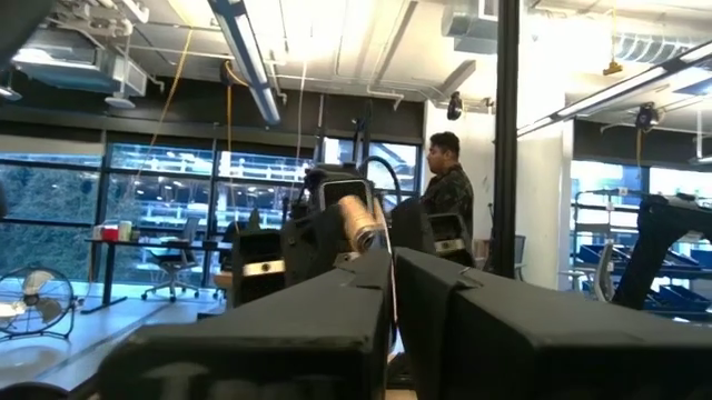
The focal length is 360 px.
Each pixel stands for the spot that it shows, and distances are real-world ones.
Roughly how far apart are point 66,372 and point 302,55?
368.9 cm

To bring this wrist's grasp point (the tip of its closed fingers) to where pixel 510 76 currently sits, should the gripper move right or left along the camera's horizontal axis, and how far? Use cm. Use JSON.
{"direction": "right", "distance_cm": 30.5}

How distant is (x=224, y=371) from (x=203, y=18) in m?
4.508

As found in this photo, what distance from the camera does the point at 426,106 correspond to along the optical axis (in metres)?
5.090

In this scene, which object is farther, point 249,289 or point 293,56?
point 293,56

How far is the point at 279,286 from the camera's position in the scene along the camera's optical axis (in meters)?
0.259

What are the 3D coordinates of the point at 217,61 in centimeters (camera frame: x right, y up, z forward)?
(-176.8, 178.2, 449.6)

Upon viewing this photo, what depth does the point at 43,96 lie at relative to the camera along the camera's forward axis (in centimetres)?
456.9

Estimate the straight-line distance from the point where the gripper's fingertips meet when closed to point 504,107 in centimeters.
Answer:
72.8

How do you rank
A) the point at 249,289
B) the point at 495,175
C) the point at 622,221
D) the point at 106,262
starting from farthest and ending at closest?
the point at 622,221 > the point at 106,262 > the point at 495,175 > the point at 249,289

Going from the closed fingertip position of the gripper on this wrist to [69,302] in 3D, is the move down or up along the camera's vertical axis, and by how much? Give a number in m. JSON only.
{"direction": "down", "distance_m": 0.872}

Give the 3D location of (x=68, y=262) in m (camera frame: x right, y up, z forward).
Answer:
(-3.463, -0.709, 4.256)

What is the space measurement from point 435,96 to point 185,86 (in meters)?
3.423

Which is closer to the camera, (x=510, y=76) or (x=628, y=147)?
(x=510, y=76)

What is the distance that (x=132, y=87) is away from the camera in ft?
14.850

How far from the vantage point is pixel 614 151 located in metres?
5.042

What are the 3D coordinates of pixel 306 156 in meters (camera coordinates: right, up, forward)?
(-0.703, 0.643, 4.891)

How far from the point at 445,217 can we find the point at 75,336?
151.93 inches

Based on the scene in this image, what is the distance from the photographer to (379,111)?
201.60 inches

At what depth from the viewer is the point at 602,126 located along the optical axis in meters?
5.107

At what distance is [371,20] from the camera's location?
3627mm

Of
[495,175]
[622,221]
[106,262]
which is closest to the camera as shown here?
[495,175]

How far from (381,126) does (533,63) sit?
6.801 feet

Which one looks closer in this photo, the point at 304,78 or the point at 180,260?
the point at 180,260

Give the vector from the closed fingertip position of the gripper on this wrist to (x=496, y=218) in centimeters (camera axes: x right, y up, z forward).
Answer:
(27.0, -1.1, 61.9)

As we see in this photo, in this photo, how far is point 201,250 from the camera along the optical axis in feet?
13.510

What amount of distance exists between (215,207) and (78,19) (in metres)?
2.381
